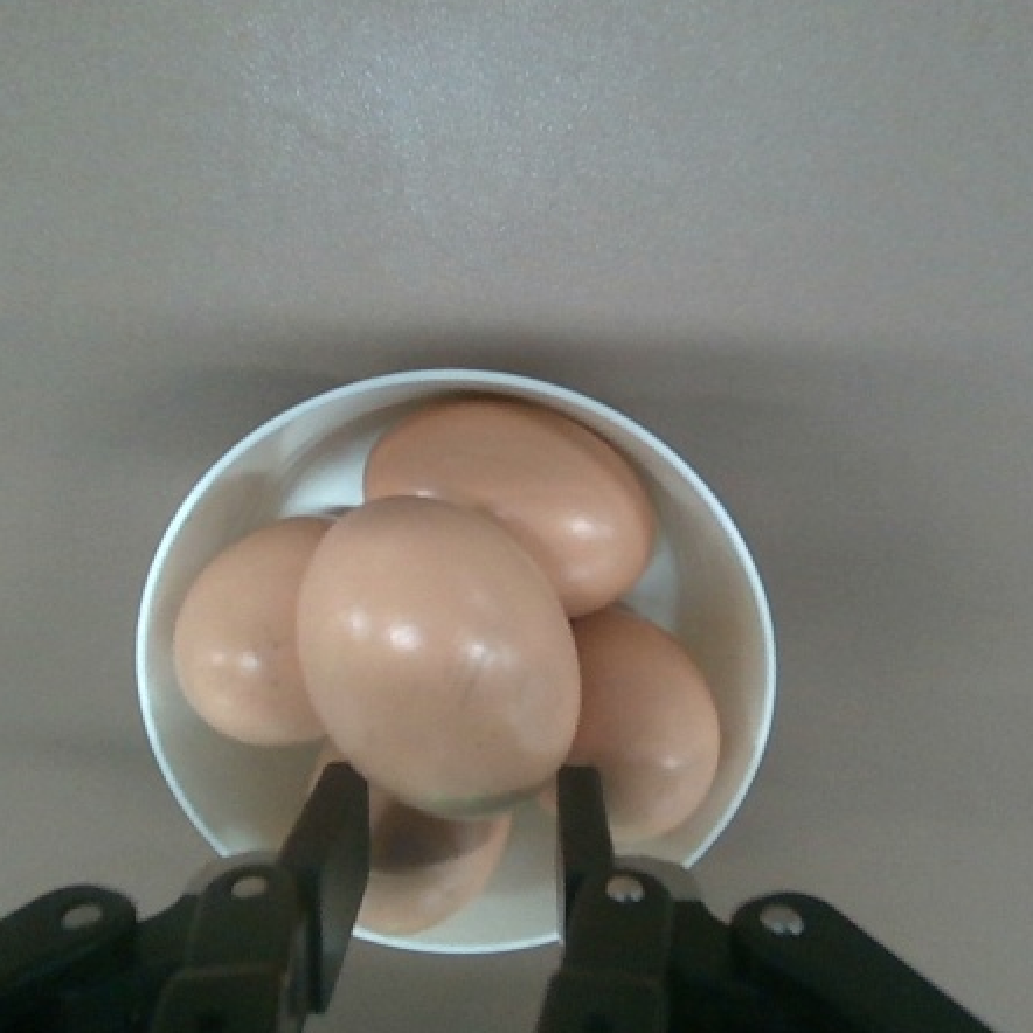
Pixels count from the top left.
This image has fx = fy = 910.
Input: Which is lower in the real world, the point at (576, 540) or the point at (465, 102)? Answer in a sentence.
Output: Of the point at (576, 540) and the point at (465, 102), the point at (465, 102) is lower.
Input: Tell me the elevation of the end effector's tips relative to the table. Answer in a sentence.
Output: The fingertips are 5.4 centimeters off the table.
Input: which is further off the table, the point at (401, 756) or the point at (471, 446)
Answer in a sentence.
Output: Of the point at (401, 756) and the point at (471, 446), the point at (401, 756) is higher.
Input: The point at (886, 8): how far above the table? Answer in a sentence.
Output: Measured up from the table, the point at (886, 8) is at 0.0 centimeters.
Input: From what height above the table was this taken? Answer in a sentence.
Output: The lens's height over the table is 19.7 centimeters.
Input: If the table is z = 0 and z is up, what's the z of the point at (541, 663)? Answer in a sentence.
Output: Relative to the table, the height of the point at (541, 663) is 6.5 centimeters.
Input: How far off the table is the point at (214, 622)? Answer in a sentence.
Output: Relative to the table, the height of the point at (214, 622) is 5.0 centimeters.
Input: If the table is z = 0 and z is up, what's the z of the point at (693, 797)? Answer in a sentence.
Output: Measured up from the table, the point at (693, 797) is at 5.1 centimeters.
